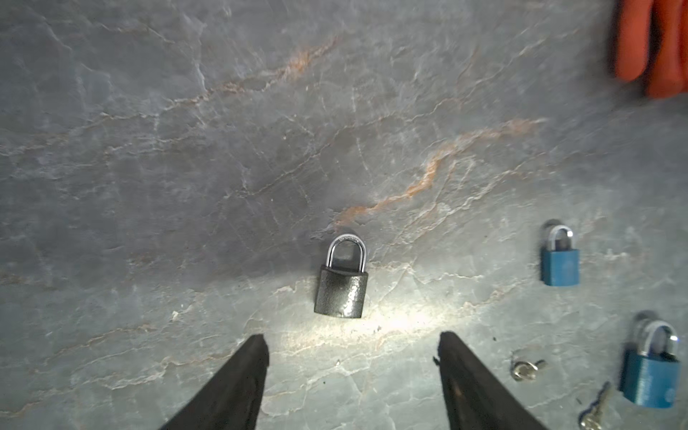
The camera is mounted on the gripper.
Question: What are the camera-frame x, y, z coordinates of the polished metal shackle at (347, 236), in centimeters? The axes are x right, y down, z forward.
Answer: (0.0, 1.6, 16.4)

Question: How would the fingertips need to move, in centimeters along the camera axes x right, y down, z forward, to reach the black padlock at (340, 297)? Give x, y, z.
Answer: (-0.4, 0.2, 6.4)

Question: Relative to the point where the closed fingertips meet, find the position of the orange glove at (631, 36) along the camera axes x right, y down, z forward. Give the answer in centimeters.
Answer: (20.5, -16.9, 7.9)

